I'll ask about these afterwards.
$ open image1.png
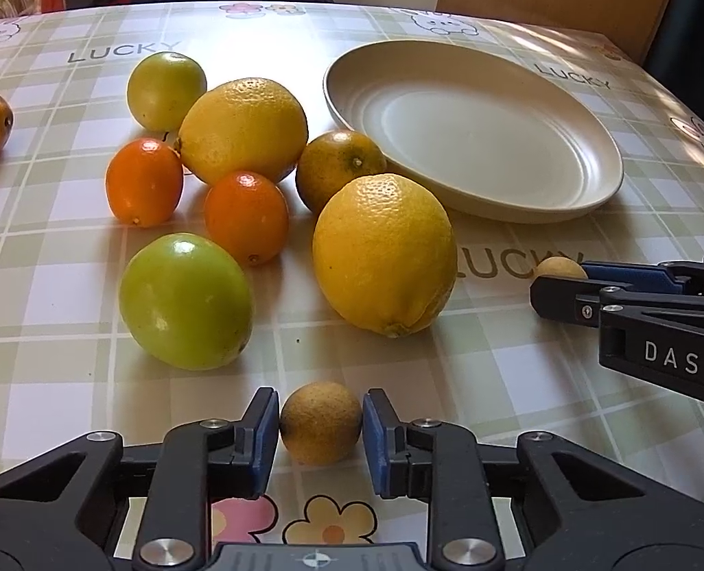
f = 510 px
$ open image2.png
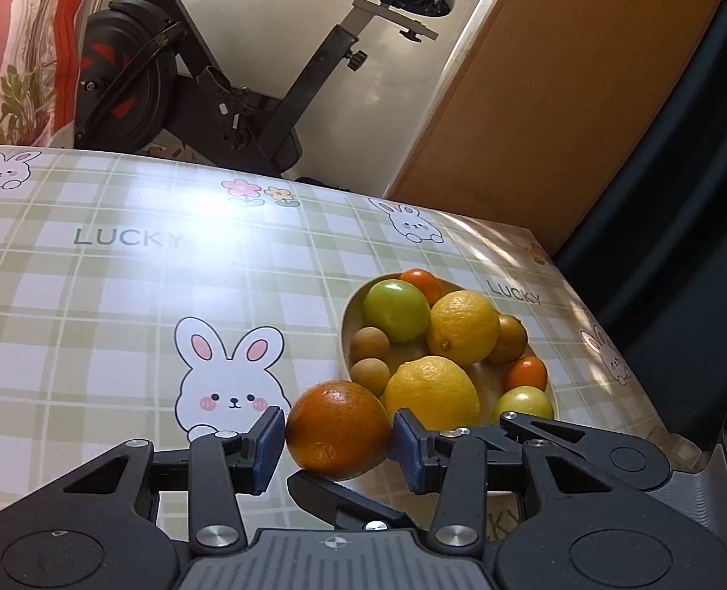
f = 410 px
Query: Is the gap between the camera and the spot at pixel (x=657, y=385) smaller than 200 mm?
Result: no
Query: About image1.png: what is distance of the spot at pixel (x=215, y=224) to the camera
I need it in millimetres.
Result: 202
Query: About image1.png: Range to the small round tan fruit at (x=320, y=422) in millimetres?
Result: 140
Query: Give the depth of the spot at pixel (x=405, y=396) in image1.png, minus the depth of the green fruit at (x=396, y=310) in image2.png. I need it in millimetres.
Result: -89
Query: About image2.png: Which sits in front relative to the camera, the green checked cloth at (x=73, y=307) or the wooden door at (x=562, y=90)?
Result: green checked cloth
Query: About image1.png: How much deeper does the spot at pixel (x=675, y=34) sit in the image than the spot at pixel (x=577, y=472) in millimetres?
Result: 447
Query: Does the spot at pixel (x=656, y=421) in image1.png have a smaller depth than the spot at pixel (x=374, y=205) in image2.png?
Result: yes
